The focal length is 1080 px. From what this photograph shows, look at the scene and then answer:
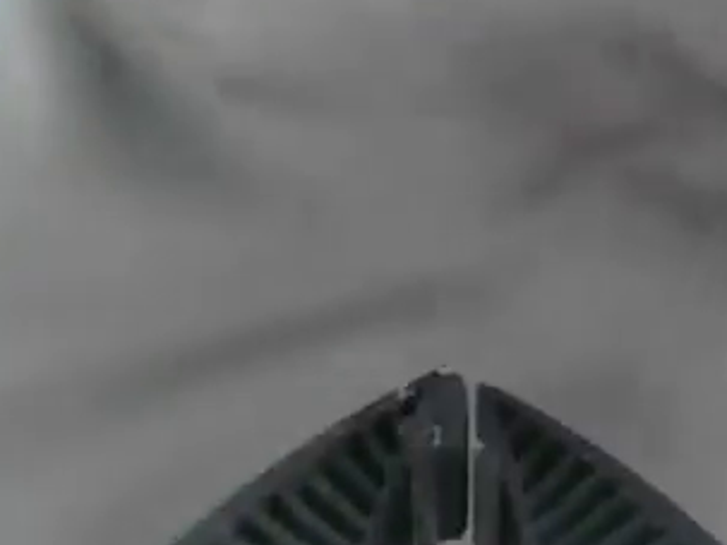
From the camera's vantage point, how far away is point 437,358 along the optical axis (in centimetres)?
19.0

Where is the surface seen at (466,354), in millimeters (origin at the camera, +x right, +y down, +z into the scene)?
(18, 14, 191)

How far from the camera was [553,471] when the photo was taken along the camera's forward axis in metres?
0.116

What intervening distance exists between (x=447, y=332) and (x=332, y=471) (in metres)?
0.075

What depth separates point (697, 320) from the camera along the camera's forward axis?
0.194 meters

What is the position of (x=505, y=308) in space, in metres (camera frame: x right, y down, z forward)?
(0.025, 0.006, 0.191)

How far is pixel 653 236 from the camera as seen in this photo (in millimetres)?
193

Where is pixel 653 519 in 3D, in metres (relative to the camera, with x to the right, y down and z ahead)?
(0.028, 0.025, 0.105)

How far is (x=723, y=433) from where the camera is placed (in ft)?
0.642

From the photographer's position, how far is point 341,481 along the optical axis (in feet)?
0.382

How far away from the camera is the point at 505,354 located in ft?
0.629

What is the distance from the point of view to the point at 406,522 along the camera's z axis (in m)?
0.119

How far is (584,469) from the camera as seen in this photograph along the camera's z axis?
0.117m
